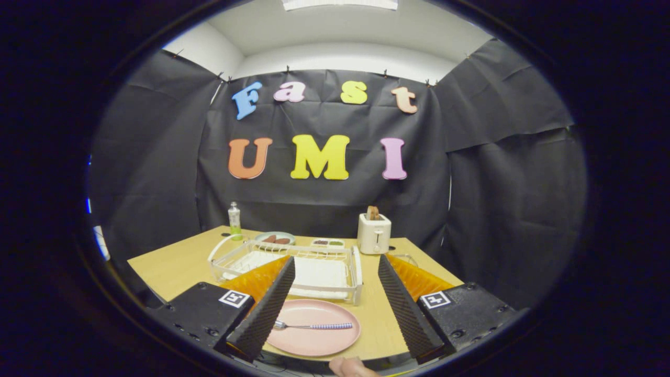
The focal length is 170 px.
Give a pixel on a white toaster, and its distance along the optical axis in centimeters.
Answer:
(373, 233), 65.7 centimeters

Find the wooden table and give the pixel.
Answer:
[172,266]

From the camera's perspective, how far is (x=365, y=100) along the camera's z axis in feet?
3.336

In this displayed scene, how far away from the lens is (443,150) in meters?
1.010

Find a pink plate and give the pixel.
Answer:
(313,329)

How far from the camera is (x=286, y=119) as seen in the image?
0.952 meters

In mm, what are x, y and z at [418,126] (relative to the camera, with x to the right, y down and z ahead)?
(552, -530, 1006)

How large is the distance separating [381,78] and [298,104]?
0.745 meters

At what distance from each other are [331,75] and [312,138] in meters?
0.656

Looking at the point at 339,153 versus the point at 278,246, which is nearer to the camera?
the point at 278,246

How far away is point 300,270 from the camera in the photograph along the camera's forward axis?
47.6 centimetres

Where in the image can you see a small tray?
(327, 243)

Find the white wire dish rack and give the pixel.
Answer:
(293, 266)

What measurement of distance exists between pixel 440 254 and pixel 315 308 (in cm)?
104.6

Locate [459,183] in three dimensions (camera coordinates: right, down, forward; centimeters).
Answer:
(78.1, -7.3, 89.8)

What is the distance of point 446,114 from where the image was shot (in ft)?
3.133

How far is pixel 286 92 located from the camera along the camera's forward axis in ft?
3.096

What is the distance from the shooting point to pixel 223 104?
0.869 meters

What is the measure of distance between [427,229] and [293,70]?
5.580 feet

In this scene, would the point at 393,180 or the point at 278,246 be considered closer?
the point at 278,246

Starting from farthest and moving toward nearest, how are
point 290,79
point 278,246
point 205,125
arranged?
1. point 290,79
2. point 205,125
3. point 278,246

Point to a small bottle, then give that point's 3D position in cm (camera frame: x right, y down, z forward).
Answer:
(234, 219), at (-48.9, 14.3, 66.3)

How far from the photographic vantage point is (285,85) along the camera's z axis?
93.9 centimetres
